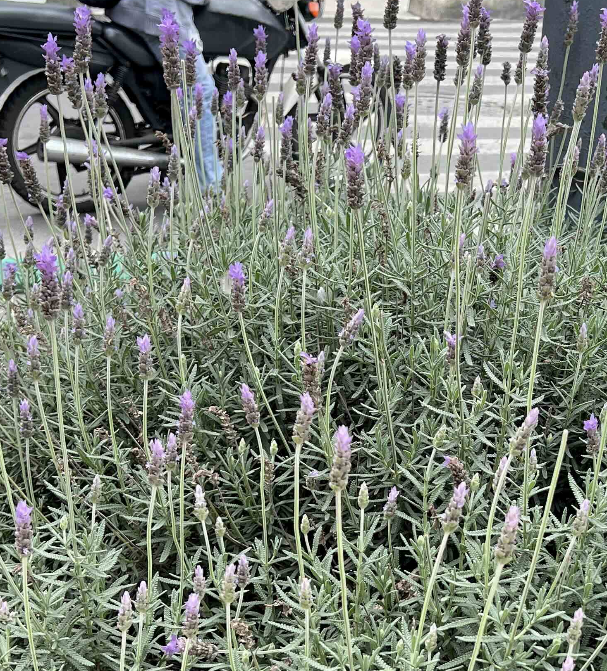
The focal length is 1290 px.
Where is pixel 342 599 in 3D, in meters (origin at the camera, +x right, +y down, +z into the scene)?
(0.06, 0.41, 2.00)

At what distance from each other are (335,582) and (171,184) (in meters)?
1.49

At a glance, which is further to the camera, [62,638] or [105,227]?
[105,227]

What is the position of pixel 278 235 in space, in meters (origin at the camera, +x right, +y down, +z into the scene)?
(-0.06, -0.23, 3.07)

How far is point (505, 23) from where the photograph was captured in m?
16.7

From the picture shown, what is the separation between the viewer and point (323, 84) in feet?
11.8

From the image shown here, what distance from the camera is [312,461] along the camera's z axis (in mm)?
2510

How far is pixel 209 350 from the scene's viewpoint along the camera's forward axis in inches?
111

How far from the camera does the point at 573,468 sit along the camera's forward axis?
2.63 m

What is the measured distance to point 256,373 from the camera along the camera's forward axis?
2.45 metres

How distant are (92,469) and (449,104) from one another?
8108 millimetres

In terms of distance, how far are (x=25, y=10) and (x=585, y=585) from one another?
229 inches

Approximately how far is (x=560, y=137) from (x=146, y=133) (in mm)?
3821

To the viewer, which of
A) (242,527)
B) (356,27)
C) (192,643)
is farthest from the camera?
(356,27)

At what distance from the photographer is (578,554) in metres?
2.20

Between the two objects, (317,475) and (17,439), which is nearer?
(317,475)

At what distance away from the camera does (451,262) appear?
273cm

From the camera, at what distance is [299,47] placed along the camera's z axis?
11.3ft

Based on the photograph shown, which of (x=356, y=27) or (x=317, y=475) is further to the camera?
(x=356, y=27)

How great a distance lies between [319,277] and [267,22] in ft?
15.9

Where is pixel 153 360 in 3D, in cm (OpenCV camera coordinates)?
(-31, 5, 275)

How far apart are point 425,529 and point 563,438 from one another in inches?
12.2

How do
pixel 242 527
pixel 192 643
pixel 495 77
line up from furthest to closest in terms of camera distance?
pixel 495 77 → pixel 242 527 → pixel 192 643
